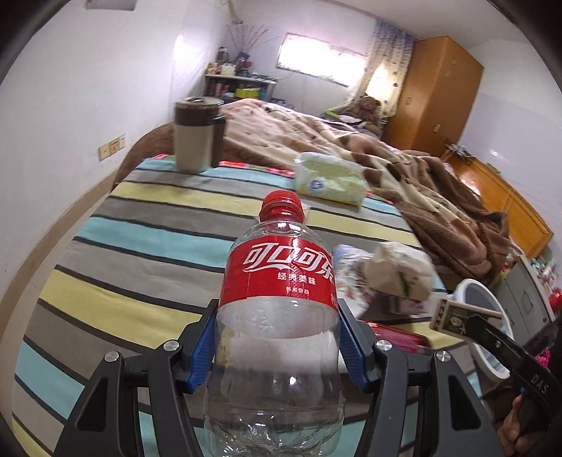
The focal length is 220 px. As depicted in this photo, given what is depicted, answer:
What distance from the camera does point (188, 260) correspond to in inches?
8.70

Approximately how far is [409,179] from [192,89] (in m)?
1.996

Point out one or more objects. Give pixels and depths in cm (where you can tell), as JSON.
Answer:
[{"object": "wooden wardrobe", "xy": [436, 95]}, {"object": "empty clear cola bottle", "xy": [278, 281]}, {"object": "striped table", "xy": [123, 246], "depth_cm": 20.8}]

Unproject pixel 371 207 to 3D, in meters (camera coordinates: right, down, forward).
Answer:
(0.193, -0.081, 0.416)

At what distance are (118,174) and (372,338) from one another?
696 mm

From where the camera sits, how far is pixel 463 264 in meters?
0.558

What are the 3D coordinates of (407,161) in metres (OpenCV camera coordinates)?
(0.650, -0.429, 0.892)

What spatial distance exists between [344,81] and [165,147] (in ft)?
8.047

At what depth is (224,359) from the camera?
76 mm

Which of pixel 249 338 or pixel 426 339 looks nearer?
pixel 249 338

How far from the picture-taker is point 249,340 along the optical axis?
7.6cm

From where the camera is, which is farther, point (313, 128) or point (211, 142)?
point (313, 128)

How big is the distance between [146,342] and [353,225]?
33.4cm

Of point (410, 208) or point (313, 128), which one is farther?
point (313, 128)

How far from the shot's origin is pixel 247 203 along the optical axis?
32.1cm

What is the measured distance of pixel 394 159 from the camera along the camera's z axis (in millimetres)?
825

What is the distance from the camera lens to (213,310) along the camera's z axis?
100 millimetres

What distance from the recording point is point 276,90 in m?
2.076
